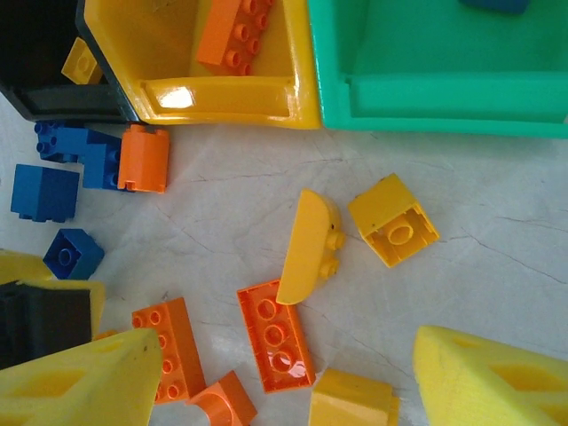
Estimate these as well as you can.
Q1. If I want to set a napkin beside the smooth-sided orange brick at column 142, row 157 on the side away from the orange studded brick at column 235, row 35, which side of the smooth-sided orange brick at column 142, row 157 is that in the image, left or right? Return JSON.
A1. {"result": "left"}

Q2. If the square yellow brick at column 393, row 220 and the orange studded brick at column 235, row 35 got mixed up and traded places, where would the orange studded brick at column 235, row 35 sit relative to the square yellow brick at column 393, row 220 afterward, right or left? Return JSON.
A2. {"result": "right"}

Q3. The black bin at column 35, row 53 would end up on which side, left or right, if the picture were turned through 180°? Return JSON.
A3. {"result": "right"}

Q4. For someone behind the camera facing the same way, is the black bin at column 35, row 53 on their left-hand side? Return JSON.
A4. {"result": "yes"}

